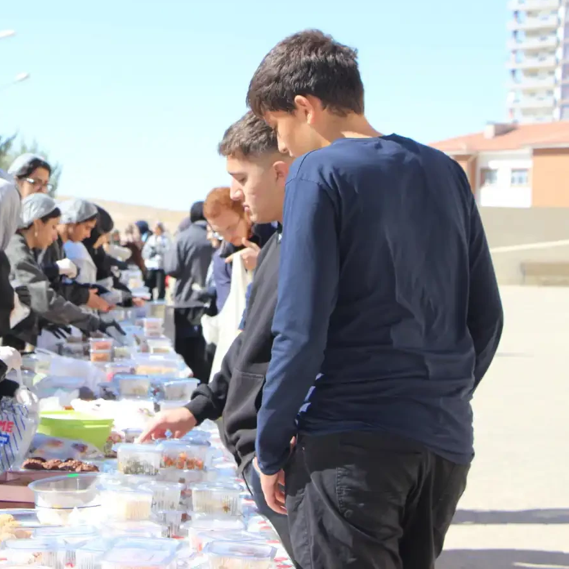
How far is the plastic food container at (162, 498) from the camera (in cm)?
281.6
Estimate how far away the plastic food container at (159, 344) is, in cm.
690.2
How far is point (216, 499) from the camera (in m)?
2.842
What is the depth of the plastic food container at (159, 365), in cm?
588.7
